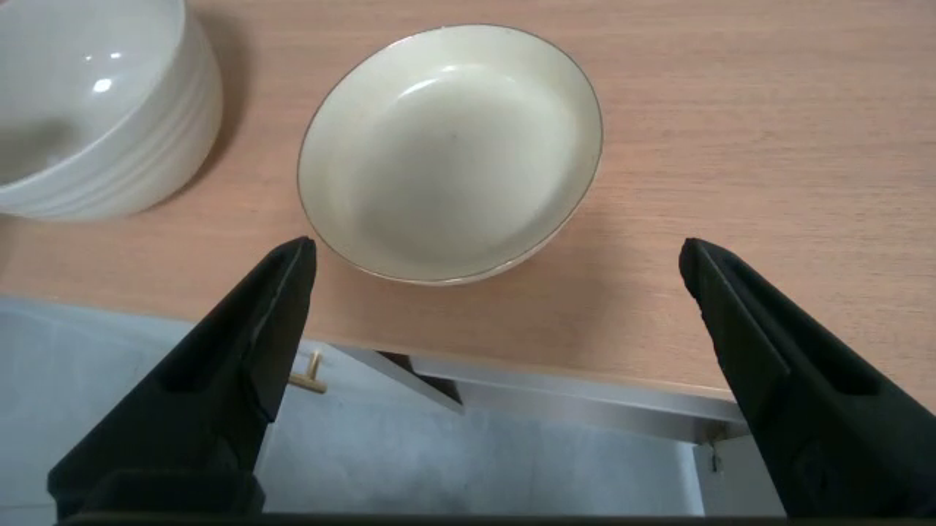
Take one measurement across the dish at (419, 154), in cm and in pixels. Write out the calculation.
Physical size ≈ 14.7 cm
Endpoints: (300, 154), (600, 154)
Apparent size = 600 − 300 = 300 px
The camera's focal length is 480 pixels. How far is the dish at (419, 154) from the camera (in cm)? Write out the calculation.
Depth = focal length × physical size ÷ apparent size = 480 × 14.7 ÷ 300 = 23.5 cm
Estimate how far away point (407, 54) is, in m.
0.256
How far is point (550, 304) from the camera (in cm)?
20.9
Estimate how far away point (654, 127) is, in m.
0.228
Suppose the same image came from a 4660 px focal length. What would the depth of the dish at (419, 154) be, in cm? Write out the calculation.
Depth = focal length × physical size ÷ apparent size = 4660 × 14.7 ÷ 300 = 228.3 cm
